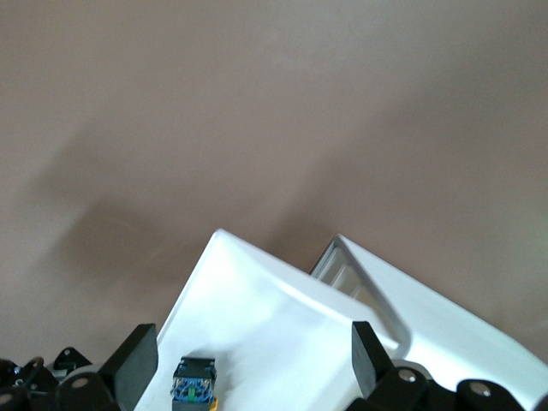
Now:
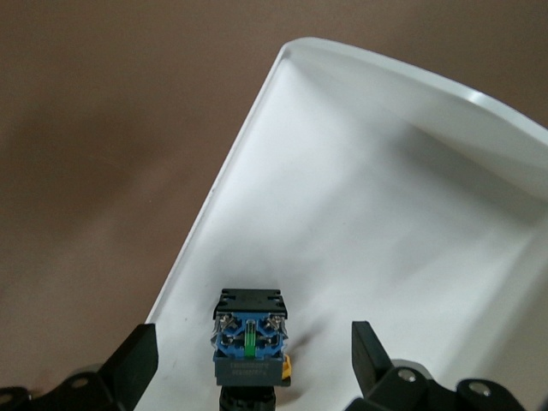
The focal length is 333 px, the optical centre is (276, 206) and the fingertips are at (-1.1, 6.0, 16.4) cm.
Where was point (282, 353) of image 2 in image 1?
[211, 398]
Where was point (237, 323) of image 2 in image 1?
[184, 383]
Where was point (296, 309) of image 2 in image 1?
[226, 369]
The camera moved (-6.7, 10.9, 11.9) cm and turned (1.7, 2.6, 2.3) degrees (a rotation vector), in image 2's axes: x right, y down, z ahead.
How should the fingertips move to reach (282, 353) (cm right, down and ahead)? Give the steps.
Match in image 1: (211, 398)
Lens distortion: small
Corrected for the turn = (211, 398) rotated by (-1.7, -2.6, -2.3) degrees = (202, 416)
Disparity in x = 202 - 282 = -80 px
Pixels from centre = 202 - 276 = -74 px
Depth = (focal length * move right - pixels from centre * move ahead) / disparity = (333 * (-6.7) - (-74) * 11.9) / (-80) = (-2231.1 - (-880.6)) / (-80) = -1350.5 / (-80) = 16.9 cm
Right of the camera = (x - centre x) * depth / focal length = (282 - 276) * 16.9 / 333 = 0.3 cm
Down from the camera = (y - centre y) * depth / focal length = (353 - 206) * 16.9 / 333 = 7.5 cm
Offset = (right, down, depth) - fingertips = (0.3, 7.5, 16.9) - (-1.1, 6.0, 16.4) = (1.4, 1.5, 0.5) cm
Between the fingers? maybe
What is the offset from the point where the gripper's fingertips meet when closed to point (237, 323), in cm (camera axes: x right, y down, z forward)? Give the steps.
Match in image 1: (184, 383)
Lens distortion: small
Corrected for the turn = (184, 383) rotated by (-1.7, -2.6, -2.3) degrees = (173, 402)
Disparity in y = 402 - 323 = 79 px
Pixels from centre = 402 - 206 = 196 px
Depth = (focal length * move down - pixels from centre * move ahead) / disparity = (333 * 10.9 - 196 * 11.9) / 79 = (3629.7 - 2332.4) / 79 = 1297.3 / 79 = 16.4 cm
Right of the camera = (x - centre x) * depth / focal length = (237 - 276) * 16.4 / 333 = -1.9 cm
Down from the camera = (y - centre y) * depth / focal length = (323 - 206) * 16.4 / 333 = 5.8 cm
Offset = (right, down, depth) - fingertips = (-1.9, 5.8, 16.4) - (-1.1, 6.0, 16.4) = (-0.8, -0.2, 0.0) cm
Between the fingers? yes
